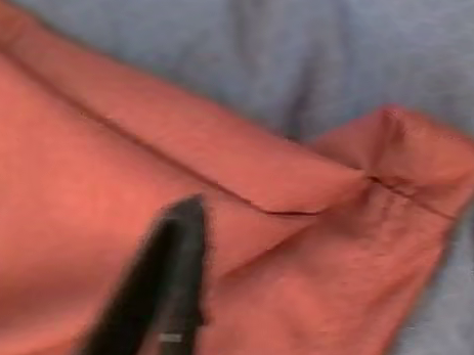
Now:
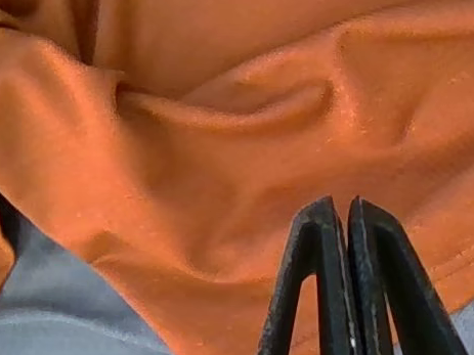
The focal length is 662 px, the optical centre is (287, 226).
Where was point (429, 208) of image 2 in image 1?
out of view
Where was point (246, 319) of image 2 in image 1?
out of view
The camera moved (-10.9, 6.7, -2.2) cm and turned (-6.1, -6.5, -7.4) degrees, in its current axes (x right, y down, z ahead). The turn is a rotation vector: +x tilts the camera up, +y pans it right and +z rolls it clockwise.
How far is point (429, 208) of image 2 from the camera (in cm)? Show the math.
Same point in image 1: out of view, so can't triangulate
Estimated depth ≈ 23.2 cm
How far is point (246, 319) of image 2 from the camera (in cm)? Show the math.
Same point in image 1: out of view, so can't triangulate
Estimated depth ≈ 25.9 cm
